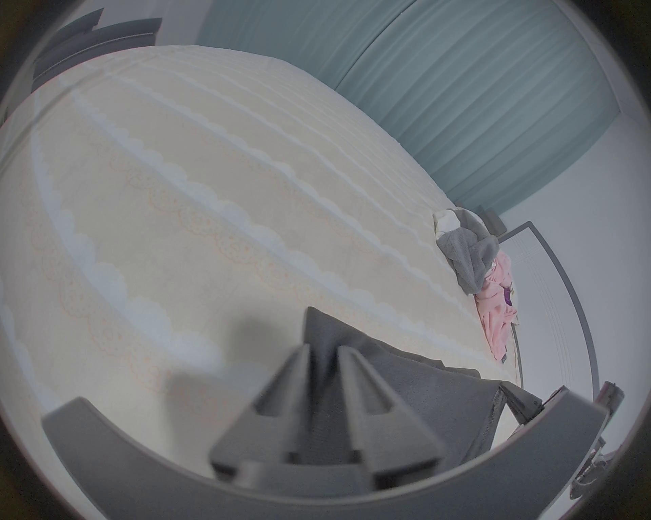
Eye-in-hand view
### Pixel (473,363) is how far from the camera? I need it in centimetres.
20.8

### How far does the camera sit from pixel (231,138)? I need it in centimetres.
13.5

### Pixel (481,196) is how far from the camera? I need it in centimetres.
114.1

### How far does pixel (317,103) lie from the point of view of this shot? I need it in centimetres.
35.9

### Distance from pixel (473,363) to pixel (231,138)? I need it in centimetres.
44.8

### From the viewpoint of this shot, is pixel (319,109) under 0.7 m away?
Yes.

